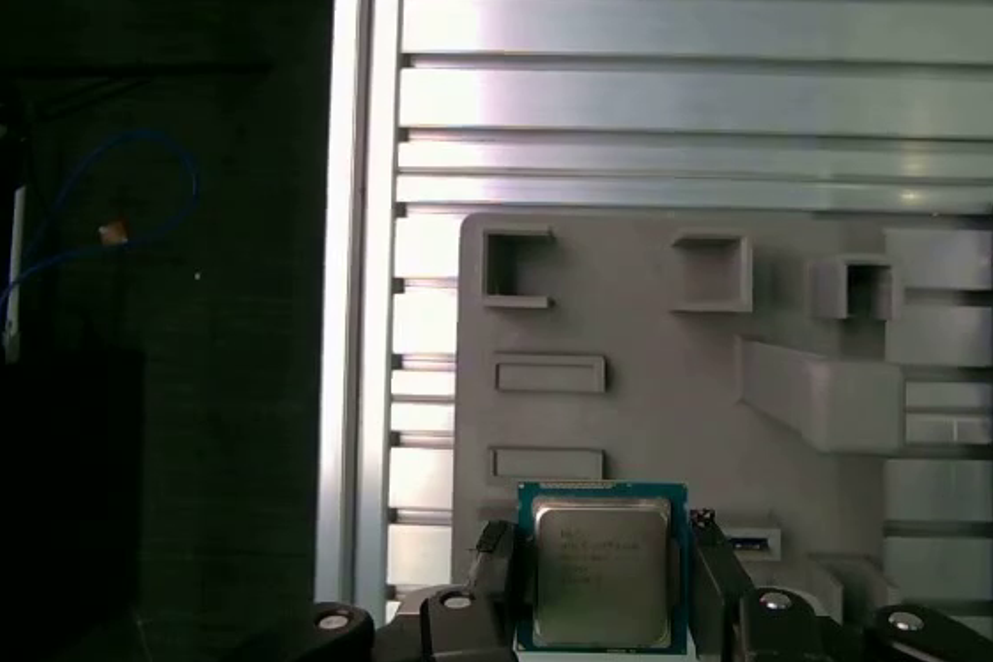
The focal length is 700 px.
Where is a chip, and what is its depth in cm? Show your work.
Location: (609, 583)
Endpoints: (603, 484), (603, 650)
Apparent size = 650 − 484 = 166 px
Physical size ≈ 3.5 cm
Depth = focal length × physical size / apparent size = 700 × 3.5 / 166 = 14.8 cm
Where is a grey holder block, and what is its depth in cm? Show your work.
Location: (841, 406)
Endpoints: (812, 444), (827, 357)
Apparent size = √((827 − 812)² + (444 − 357)²) = 88 px
Physical size ≈ 2.8 cm
Depth = focal length × physical size / apparent size = 700 × 2.8 / 88 = 22.3 cm
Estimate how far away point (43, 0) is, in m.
1.272
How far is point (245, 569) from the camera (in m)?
1.208
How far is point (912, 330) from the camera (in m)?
0.362
